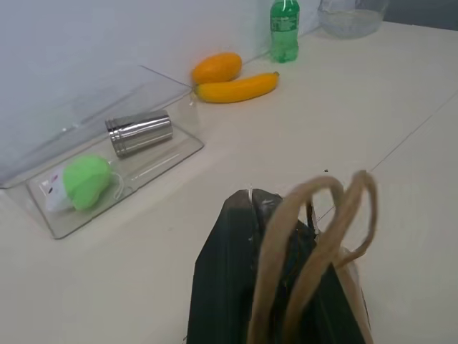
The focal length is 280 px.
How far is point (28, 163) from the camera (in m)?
0.45
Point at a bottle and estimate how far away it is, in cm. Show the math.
Position in the image: (285, 10)
Edge pixels: (271, 31), (298, 31)
Apparent size = 298 - 271 = 27 px
Actual size: about 5.6 cm
Depth = focal length * actual size / apparent size = 280 * 5.6 / 27 = 58.1 cm
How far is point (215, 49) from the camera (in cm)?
59.2
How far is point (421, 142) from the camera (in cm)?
38.8
